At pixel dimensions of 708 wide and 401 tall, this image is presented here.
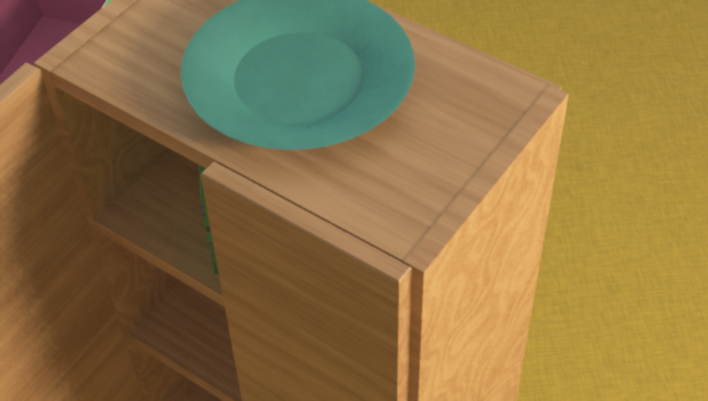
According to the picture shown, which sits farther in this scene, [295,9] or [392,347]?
[295,9]

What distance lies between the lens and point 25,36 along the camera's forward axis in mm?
1879

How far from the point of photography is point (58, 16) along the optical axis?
6.257 ft

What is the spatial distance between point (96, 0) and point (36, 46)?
125mm

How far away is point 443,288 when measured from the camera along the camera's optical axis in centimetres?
76.1

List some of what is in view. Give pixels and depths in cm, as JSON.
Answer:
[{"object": "plate", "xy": [297, 71], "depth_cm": 82.1}]

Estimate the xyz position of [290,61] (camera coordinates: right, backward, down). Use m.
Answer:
(-0.045, -0.828, -0.099)

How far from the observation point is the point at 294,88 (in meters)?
0.810

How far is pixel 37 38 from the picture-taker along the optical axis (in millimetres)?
1884

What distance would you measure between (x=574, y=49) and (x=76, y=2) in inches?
31.49

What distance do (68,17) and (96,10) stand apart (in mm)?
64

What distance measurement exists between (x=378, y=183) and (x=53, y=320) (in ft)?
1.212

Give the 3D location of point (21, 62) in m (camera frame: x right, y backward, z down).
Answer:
(-0.528, -1.848, -0.219)

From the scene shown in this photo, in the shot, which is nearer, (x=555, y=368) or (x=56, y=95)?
(x=56, y=95)

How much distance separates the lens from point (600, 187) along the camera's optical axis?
1.661m

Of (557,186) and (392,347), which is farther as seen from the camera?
(557,186)

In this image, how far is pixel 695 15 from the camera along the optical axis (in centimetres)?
189.2

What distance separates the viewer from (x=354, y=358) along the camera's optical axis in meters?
0.812
